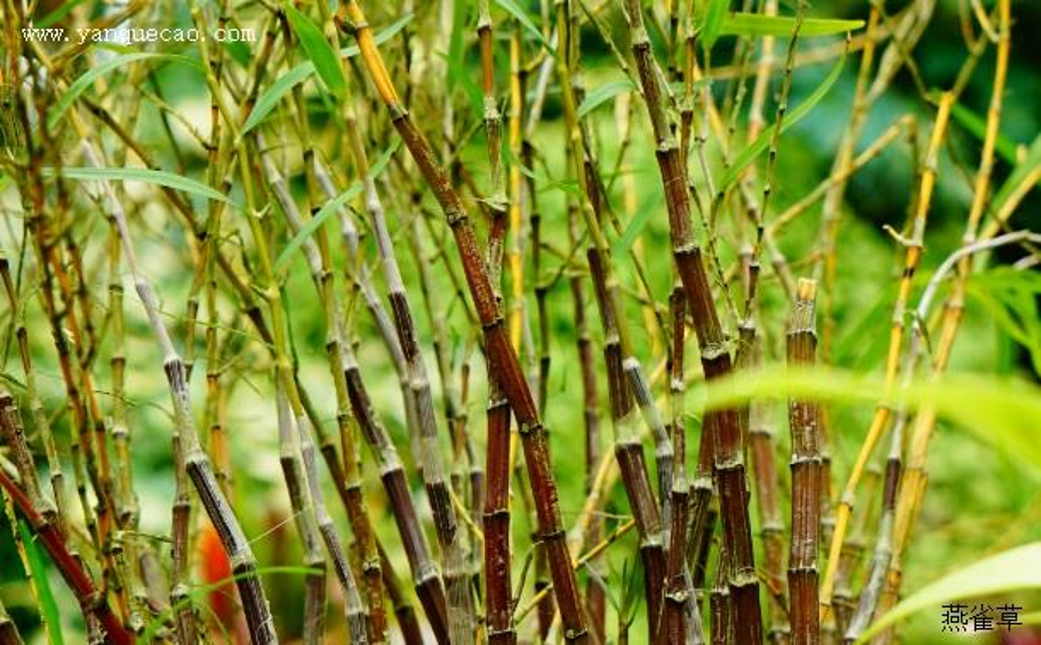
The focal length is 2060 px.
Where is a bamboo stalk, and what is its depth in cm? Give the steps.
Position in the image: (893, 348)
Endpoints: (826, 615), (949, 92)
Apparent span = sqrt((949 - 826)^2 + (615 - 92)^2) = 537 px
Physical span ≈ 60.1 cm
Distance = focal length * physical span / apparent span = 2060 * 60.1 / 537 = 230.6 cm
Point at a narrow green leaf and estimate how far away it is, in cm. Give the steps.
Position in the image: (142, 176)
Endpoints: (45, 168), (236, 205)
Apparent span = sqrt((236 - 45)^2 + (205 - 168)^2) = 195 px
Physical span ≈ 18.0 cm
Distance = focal length * physical span / apparent span = 2060 * 18.0 / 195 = 190.2 cm
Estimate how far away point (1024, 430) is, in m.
1.361
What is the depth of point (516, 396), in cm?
185.9
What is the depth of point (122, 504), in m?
2.236
